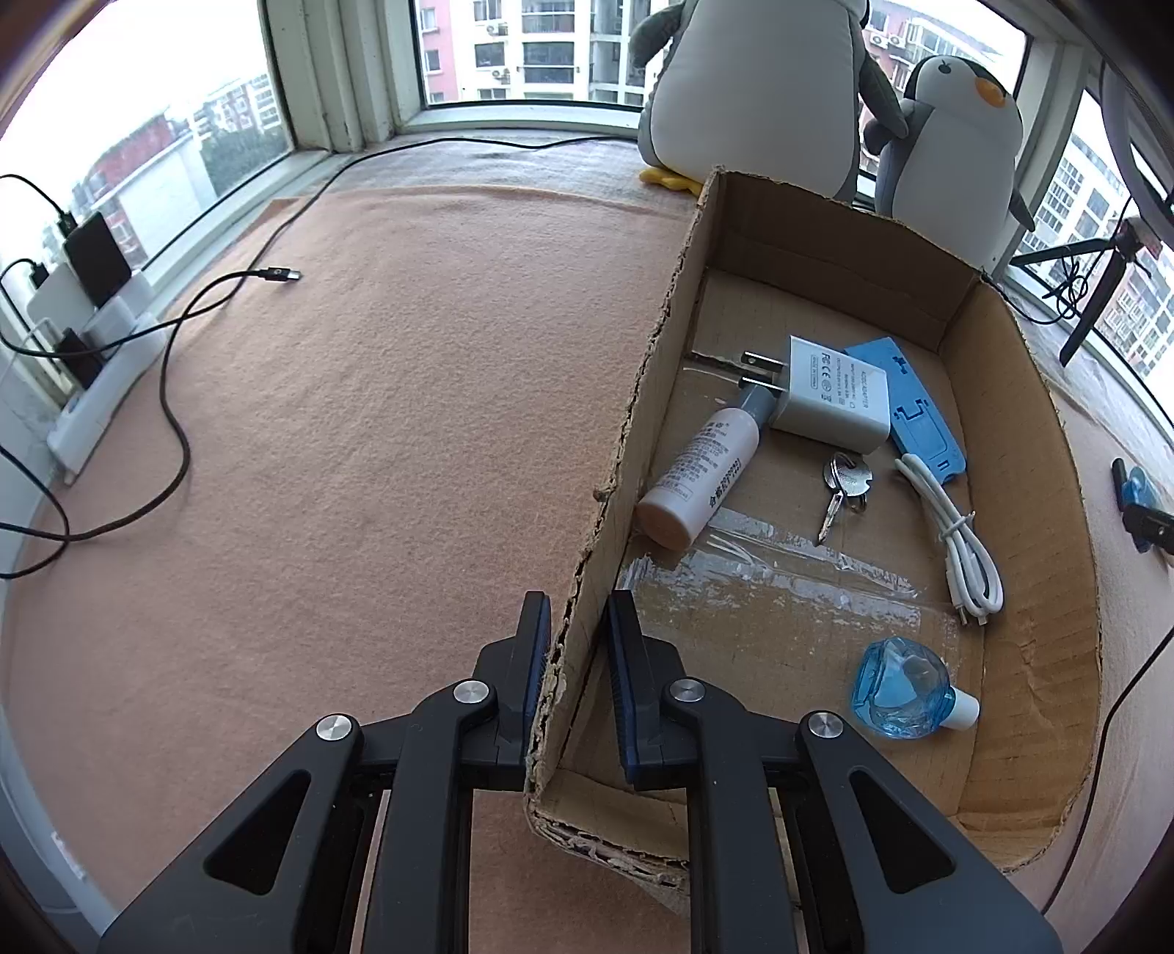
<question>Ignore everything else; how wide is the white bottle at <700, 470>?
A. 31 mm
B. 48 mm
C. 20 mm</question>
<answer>C.</answer>
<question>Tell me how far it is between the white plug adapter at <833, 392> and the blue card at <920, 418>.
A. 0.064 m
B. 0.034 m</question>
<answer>A.</answer>
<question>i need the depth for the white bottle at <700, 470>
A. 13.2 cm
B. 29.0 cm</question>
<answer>A.</answer>
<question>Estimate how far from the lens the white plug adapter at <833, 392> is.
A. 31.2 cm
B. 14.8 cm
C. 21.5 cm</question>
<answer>B.</answer>
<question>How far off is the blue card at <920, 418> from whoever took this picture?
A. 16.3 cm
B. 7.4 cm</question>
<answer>A.</answer>
